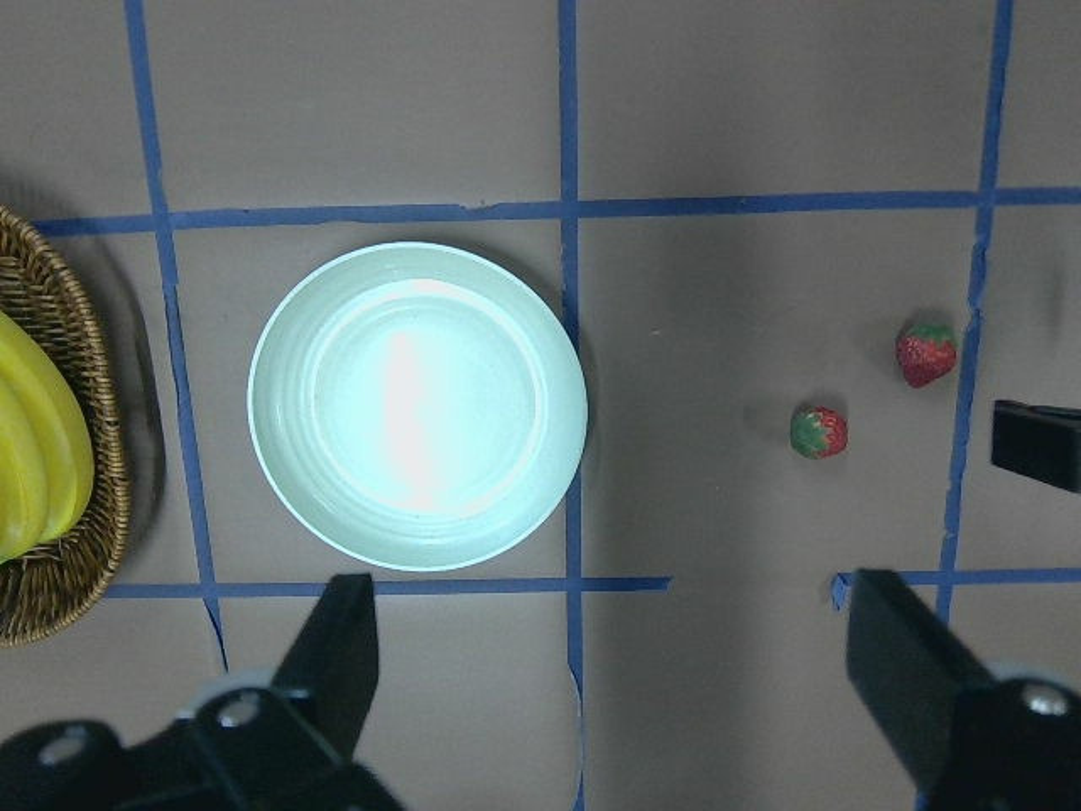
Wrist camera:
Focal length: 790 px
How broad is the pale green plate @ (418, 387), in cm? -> 20 centimeters
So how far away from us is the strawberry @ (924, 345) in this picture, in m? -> 0.44 meters
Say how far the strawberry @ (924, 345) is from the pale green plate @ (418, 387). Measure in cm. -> 29 centimeters
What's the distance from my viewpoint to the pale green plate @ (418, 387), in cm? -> 47 centimeters
